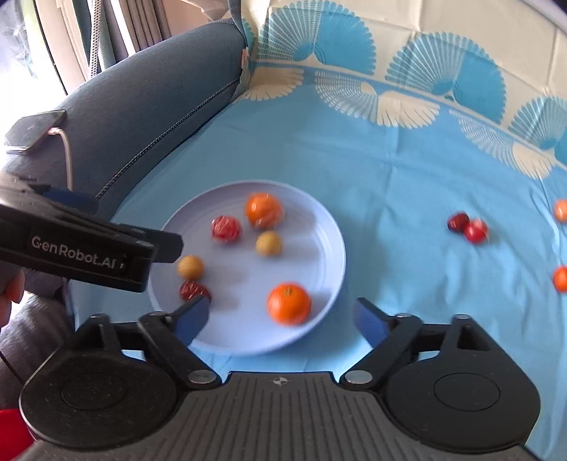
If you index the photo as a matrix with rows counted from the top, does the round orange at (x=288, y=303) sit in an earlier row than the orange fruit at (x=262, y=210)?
no
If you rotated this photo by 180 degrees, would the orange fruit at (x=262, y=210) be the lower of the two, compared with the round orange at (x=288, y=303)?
yes
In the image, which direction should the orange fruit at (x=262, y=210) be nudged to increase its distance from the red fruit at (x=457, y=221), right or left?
left
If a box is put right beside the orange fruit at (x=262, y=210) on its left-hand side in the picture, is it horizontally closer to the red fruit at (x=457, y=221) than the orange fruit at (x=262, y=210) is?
no
